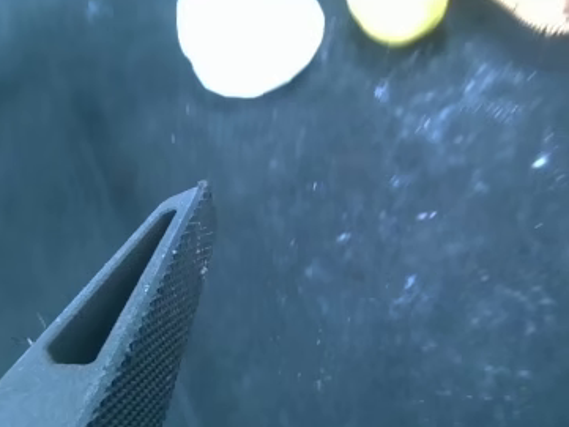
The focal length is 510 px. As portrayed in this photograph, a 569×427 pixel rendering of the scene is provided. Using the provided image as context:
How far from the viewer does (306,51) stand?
0.38m

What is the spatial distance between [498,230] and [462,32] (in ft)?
0.51

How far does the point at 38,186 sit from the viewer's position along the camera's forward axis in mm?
403

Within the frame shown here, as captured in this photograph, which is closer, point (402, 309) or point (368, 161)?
point (402, 309)

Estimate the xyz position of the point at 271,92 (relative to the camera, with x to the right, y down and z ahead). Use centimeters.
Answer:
(-0.7, -8.7, 37.7)

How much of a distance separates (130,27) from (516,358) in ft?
1.30

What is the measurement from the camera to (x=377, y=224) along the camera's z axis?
303mm

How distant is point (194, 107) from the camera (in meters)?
0.39

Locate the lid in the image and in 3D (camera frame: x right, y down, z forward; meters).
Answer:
(248, 25), at (-0.026, -0.144, 0.407)

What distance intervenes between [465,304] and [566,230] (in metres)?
0.07

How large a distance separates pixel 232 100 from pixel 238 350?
18.4cm

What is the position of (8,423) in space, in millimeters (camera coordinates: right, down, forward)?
(-36, 28, 73)

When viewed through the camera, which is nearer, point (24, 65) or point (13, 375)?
point (13, 375)

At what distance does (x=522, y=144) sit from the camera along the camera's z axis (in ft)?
0.97

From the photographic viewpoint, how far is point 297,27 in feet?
1.30

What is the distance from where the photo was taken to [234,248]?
328 millimetres

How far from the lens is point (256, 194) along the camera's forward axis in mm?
341

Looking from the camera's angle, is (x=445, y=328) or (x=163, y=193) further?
(x=163, y=193)
